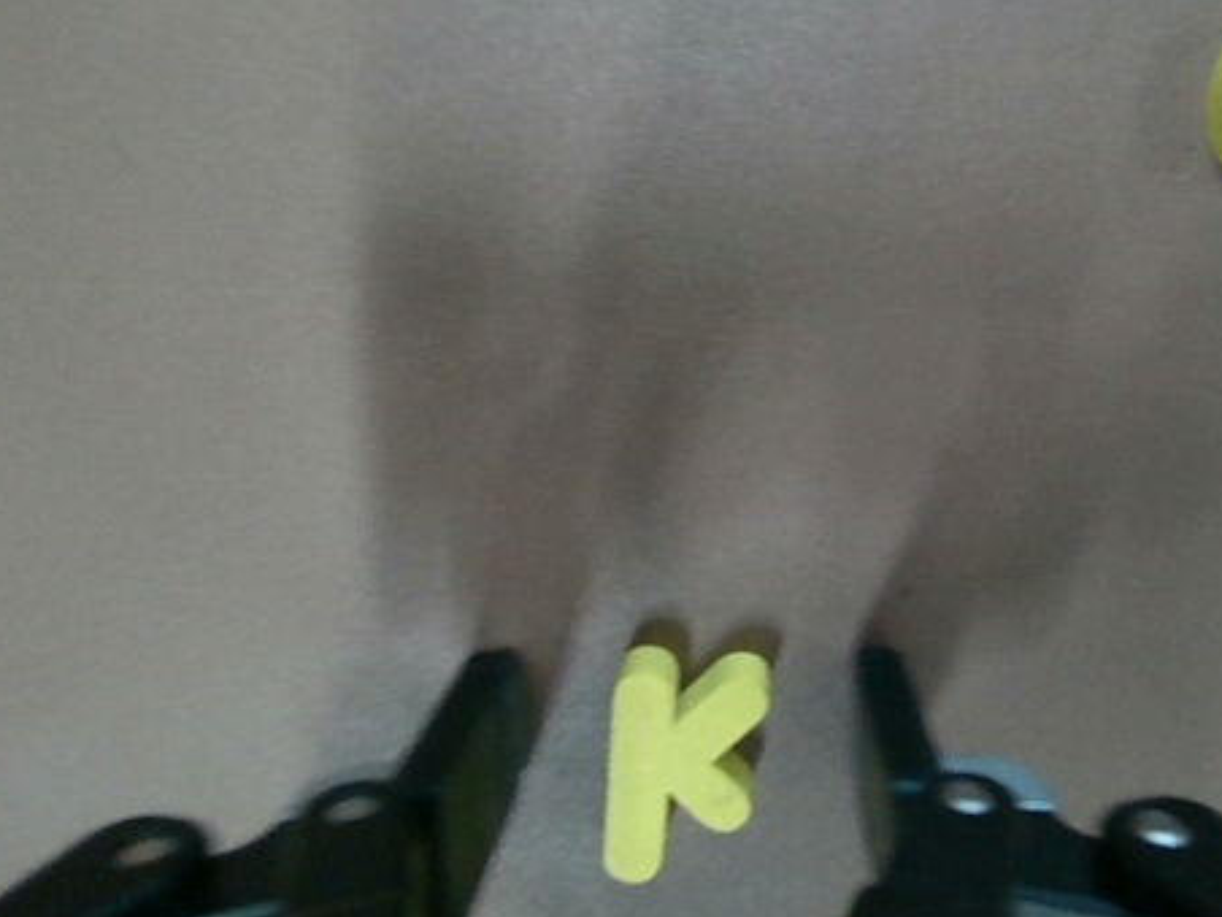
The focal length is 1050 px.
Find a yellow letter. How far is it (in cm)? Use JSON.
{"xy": [674, 742], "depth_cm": 14.6}
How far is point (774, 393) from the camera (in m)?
0.143
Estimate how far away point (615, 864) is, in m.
0.149
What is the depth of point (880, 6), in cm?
13.4
